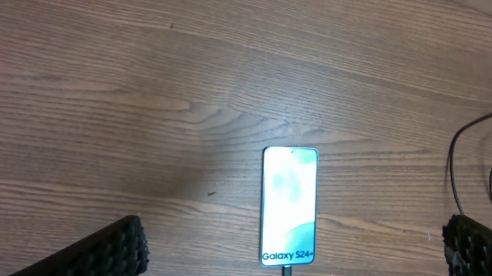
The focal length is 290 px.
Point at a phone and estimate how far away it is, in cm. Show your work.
Position in the image: (290, 163)
Edge pixels: (287, 264), (291, 147)
Size in pixels = √((291 - 287)² + (264 - 147)²) = 117 px
Physical size ≈ 15.5 cm
Distance = focal length · physical size / size in pixels = 290 · 15.5 / 117 = 38.4 cm
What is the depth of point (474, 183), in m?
0.486
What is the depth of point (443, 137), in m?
0.473
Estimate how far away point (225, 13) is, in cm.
38.8
